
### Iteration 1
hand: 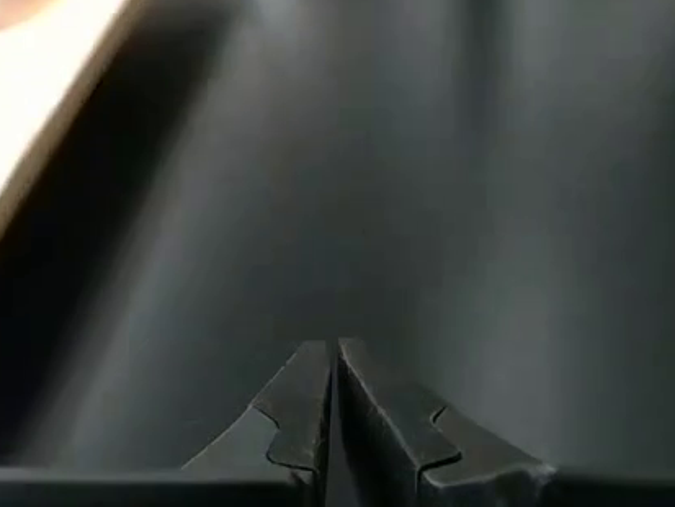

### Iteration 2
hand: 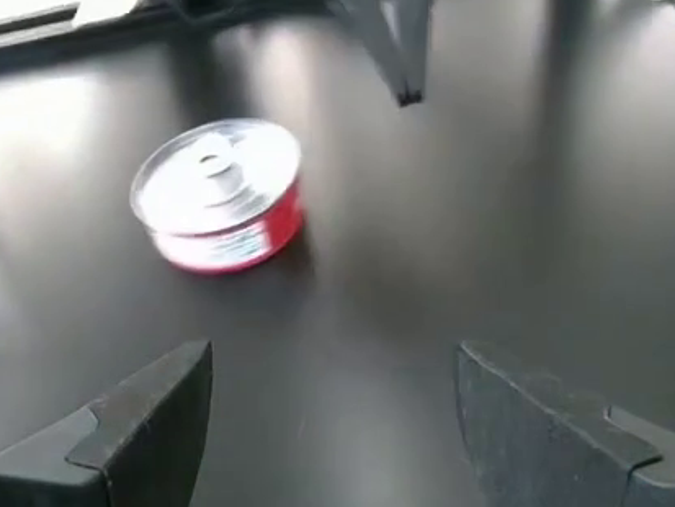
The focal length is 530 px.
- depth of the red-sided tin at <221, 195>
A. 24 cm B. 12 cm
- A.
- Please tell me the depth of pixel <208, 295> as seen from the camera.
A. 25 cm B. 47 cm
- A.
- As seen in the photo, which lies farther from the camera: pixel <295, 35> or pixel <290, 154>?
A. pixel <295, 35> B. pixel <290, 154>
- A.
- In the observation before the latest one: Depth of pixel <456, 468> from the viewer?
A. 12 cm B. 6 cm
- B.
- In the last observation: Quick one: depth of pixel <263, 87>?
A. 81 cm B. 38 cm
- B.
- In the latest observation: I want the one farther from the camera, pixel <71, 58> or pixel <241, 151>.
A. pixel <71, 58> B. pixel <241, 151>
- A.
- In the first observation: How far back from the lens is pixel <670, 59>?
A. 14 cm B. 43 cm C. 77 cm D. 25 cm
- D.
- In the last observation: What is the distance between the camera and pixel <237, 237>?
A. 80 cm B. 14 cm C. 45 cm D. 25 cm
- D.
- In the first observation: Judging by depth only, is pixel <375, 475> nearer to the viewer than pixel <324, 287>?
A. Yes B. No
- A.
